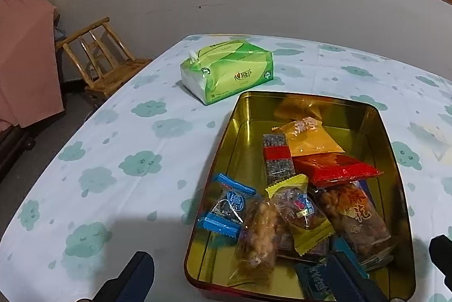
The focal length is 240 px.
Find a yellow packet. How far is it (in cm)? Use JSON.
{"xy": [308, 225], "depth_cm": 18.4}
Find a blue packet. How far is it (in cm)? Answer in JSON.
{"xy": [226, 214], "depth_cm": 21.7}
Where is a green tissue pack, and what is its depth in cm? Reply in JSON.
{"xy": [224, 69], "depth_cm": 34.3}
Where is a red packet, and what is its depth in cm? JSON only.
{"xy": [325, 170], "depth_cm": 20.7}
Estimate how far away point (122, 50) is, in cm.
134.2
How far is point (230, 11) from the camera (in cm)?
104.4
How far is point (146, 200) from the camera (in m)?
0.264
